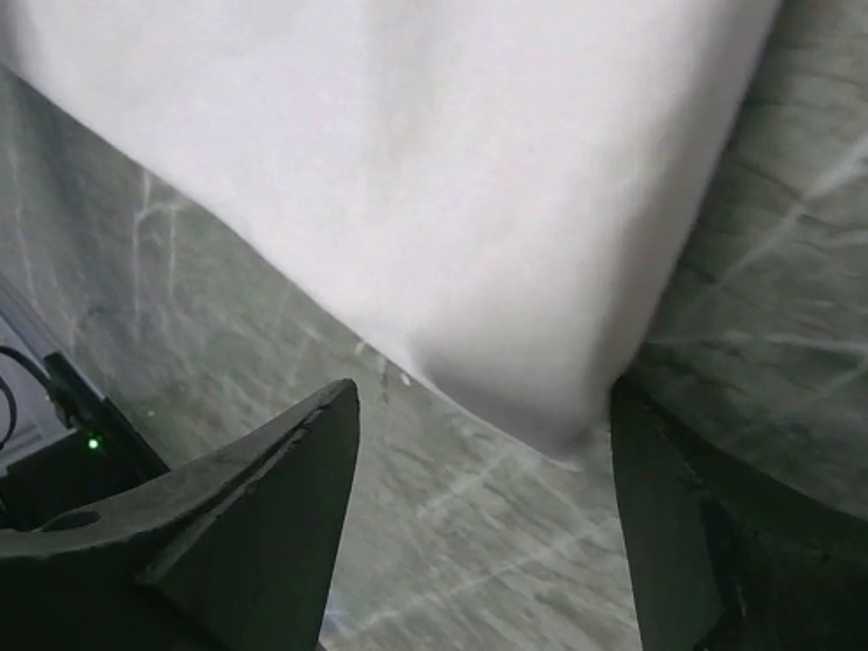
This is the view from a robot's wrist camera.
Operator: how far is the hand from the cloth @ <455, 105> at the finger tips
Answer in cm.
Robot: 6.1 cm.
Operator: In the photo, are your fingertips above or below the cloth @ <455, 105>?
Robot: Below.
